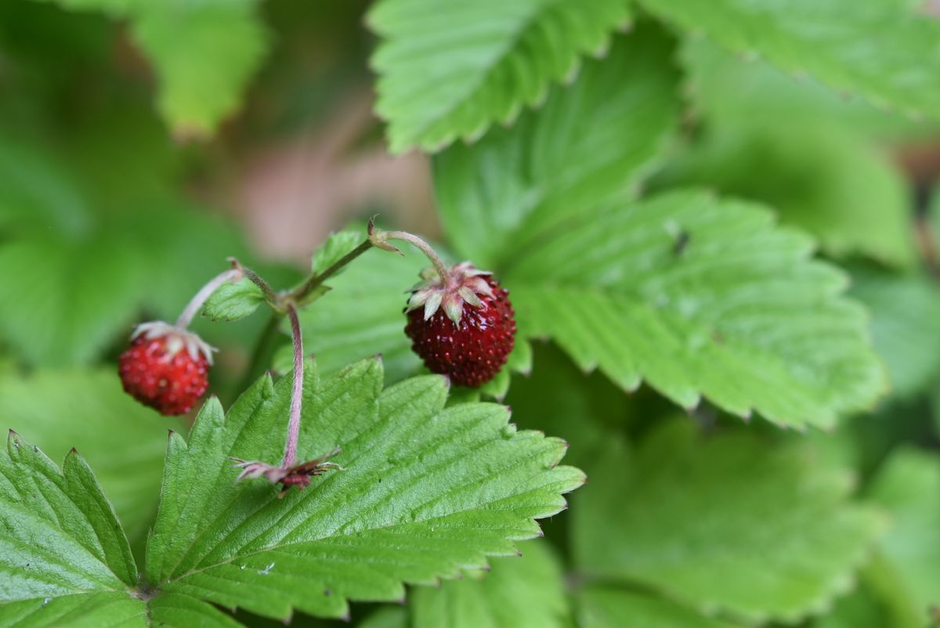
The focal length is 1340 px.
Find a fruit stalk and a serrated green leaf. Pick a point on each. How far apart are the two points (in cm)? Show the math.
Fruit stalk: at (294, 390), depth ≈ 13.4 cm
Serrated green leaf: at (701, 308), depth ≈ 16.8 cm
Offset across the image ≈ 4.7 cm
Depth offset = 16.8 - 13.4 = 3.4 cm
Total distance = sqrt(offset across the image^2 + depth offset^2) = sqrt(4.7^2 + 3.4^2) = 5.8 cm
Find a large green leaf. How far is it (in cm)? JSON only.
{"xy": [353, 510], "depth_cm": 13.5}
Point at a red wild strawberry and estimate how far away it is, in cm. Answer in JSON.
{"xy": [461, 324], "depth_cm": 13.9}
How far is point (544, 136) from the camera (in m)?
0.19
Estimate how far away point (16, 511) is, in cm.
13.3
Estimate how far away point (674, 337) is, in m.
0.17
